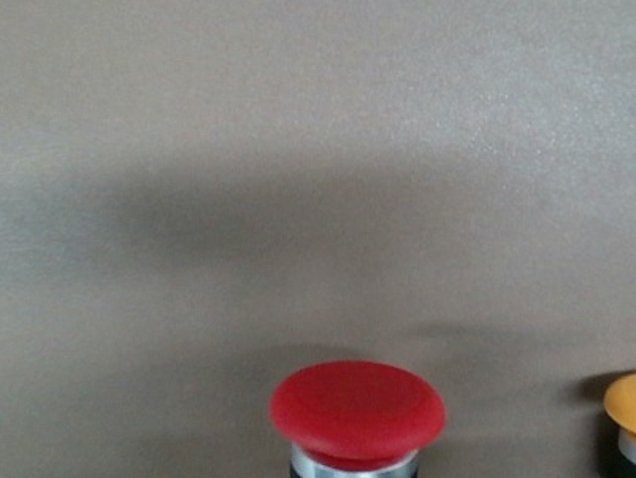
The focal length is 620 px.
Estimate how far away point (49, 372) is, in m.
0.18
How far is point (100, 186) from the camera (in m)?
0.17
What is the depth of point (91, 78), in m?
0.17
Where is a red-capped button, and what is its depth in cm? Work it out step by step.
Position in the image: (357, 413)
Edge pixels: (272, 416), (444, 416)
Size in the image = 444 - 272 = 172 px
Real size ≈ 4.0 cm
Depth = focal length * real size / size in the image = 620 * 4.0 / 172 = 14.4 cm
